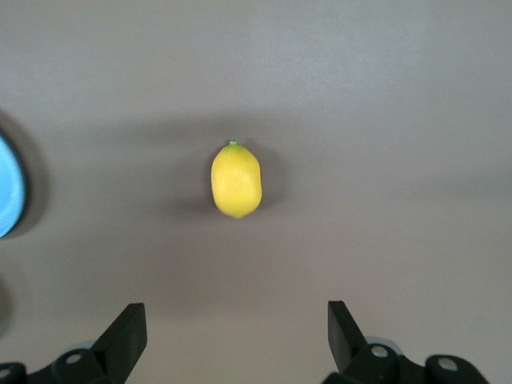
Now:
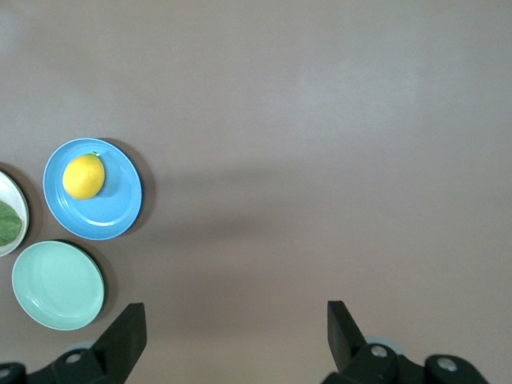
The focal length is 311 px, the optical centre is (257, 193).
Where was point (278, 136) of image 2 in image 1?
[220, 103]
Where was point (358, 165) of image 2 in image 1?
[334, 147]
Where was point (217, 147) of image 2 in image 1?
[132, 117]
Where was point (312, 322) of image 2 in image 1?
[268, 345]
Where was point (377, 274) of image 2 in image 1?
[351, 289]
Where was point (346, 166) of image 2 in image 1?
[317, 149]
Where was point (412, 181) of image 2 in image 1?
[406, 171]
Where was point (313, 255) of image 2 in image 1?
[269, 266]
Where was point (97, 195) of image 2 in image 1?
out of view
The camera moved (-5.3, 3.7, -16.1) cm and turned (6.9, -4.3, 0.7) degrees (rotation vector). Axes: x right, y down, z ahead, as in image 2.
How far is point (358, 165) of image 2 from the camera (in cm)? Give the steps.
In image 1: (334, 147)
Lens distortion: small
With the camera's turn undone = (334, 147) rotated by (-6.9, 4.3, -0.7) degrees = (358, 183)
Shift in y = 183 - 165 = 18 px
Pixels from centre = 183 - 193 = -10 px
Depth = (focal length · move down - pixels from centre · move ahead) / shift = (311 · 3.7 - (-10) · (-16.1)) / 18 = (1150.7 - 161) / 18 = 989.7 / 18 = 55.0 cm
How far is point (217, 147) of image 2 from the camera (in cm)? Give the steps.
In image 1: (132, 117)
Lens distortion: small
With the camera's turn undone = (132, 117) rotated by (-6.9, 4.3, -0.7) degrees = (160, 159)
Shift in x = 160 - 217 = -57 px
Pixels from centre = 160 - 257 = -97 px
Depth = (focal length · move right - pixels from centre · move ahead) / shift = (311 · (-5.3) - (-97) · (-16.1)) / (-57) = (-1648.3 - 1561.7) / (-57) = -3210 / (-57) = 56.3 cm
